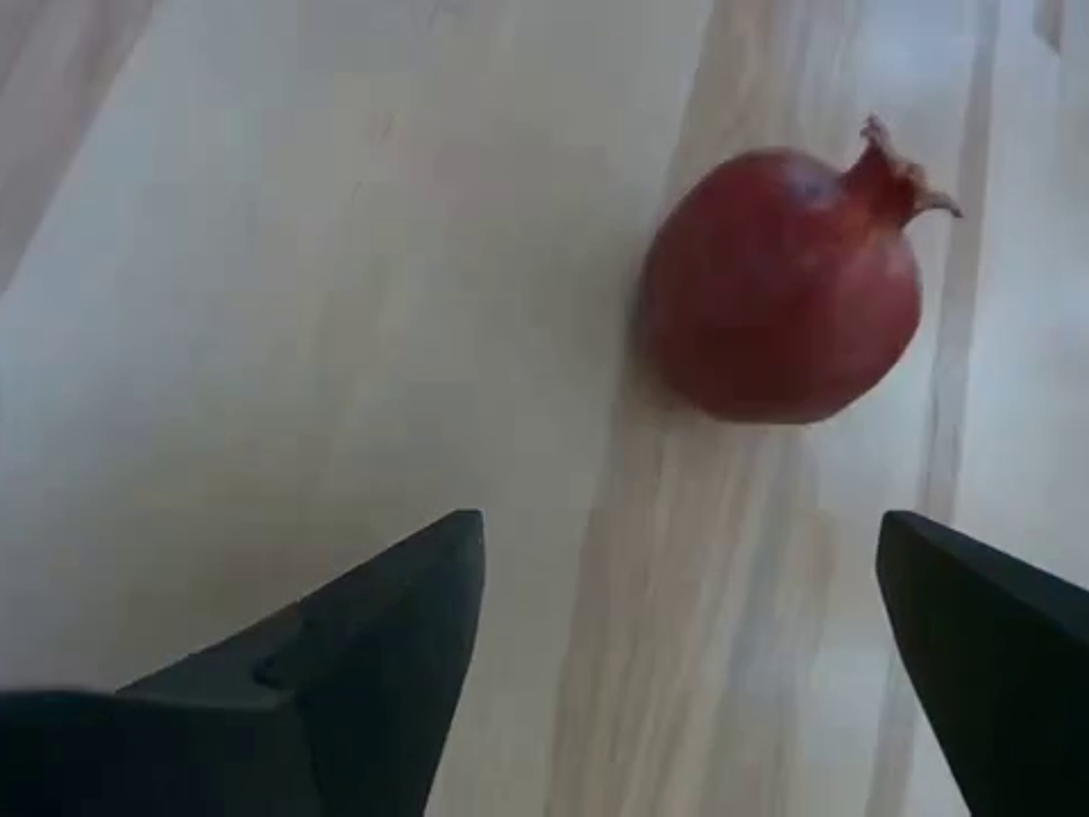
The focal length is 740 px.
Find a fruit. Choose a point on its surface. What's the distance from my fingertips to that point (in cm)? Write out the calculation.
Where the fingertips would meet: at (697, 544), depth ≈ 11.0 cm
Fruit: at (783, 282), depth ≈ 11.2 cm
Forward = object depth - fingertip depth = 11.2 - 11.0 = 0.2 cm
Right of the fingertips ≈ 1.3 cm
Down from the fingertips ≈ -3.9 cm
Distance = sqrt(forward^2 + right^2 + down^2) = sqrt(0.2^2 + 1.3^2 + (-3.9)^2) = 4.1 cm
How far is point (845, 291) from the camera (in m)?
0.113
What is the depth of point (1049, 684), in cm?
7.1
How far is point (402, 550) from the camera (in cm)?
8.8
